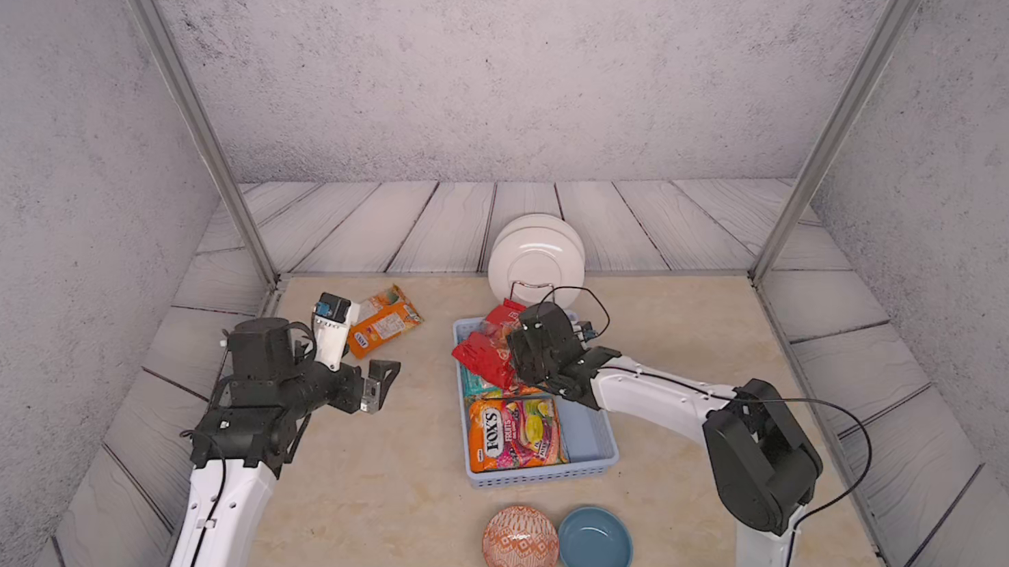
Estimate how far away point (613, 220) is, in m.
1.149
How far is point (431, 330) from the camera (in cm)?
114.1
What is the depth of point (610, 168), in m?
1.049
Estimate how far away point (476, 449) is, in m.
0.886
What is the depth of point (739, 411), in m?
0.548
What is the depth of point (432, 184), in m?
1.080
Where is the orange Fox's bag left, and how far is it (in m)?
(505, 433), 0.896 m
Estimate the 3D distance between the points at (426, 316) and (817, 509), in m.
0.815
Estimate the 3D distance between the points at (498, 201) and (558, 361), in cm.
49.8
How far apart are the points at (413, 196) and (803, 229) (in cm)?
84.4
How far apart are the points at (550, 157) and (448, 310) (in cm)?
39.9
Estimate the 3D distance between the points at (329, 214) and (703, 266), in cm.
89.5
